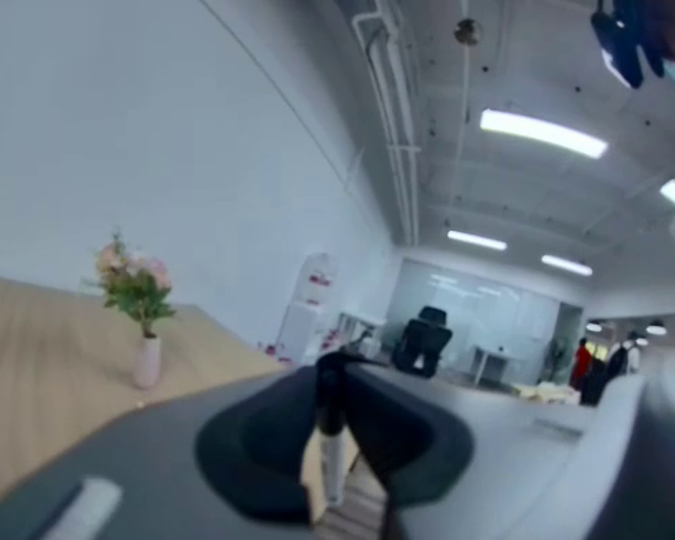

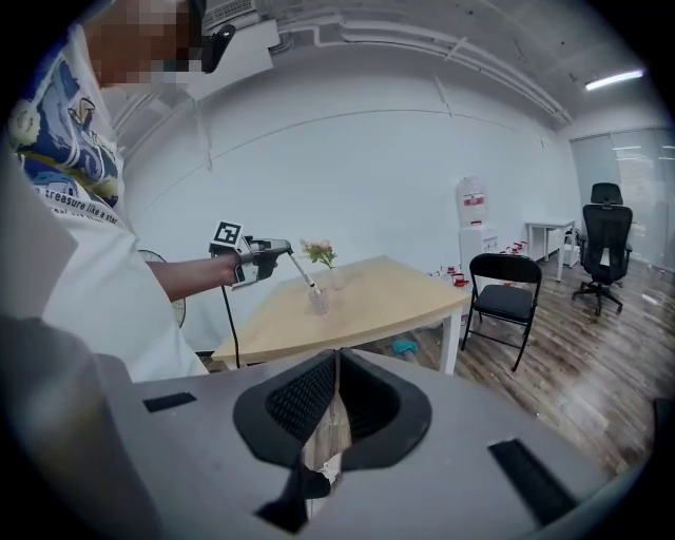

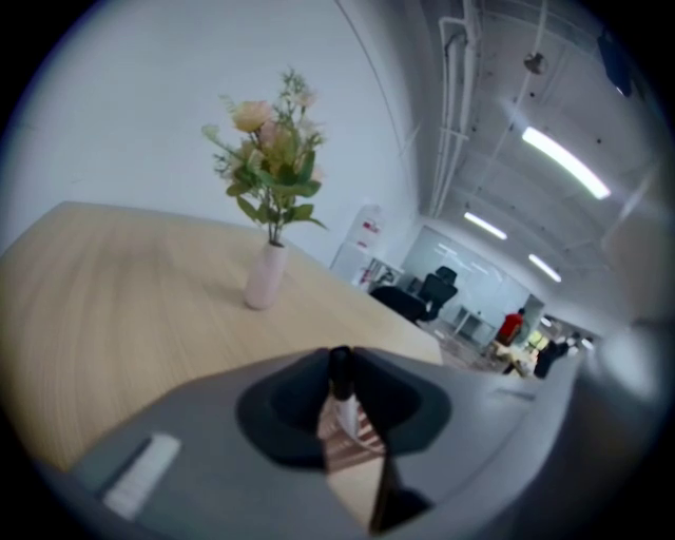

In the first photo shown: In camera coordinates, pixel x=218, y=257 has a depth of 1.055 meters.
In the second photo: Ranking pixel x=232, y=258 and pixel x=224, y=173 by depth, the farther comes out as pixel x=224, y=173.
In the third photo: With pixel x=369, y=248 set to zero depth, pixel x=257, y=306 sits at -1.429 meters.
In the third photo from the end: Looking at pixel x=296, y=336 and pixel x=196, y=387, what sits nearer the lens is pixel x=196, y=387.
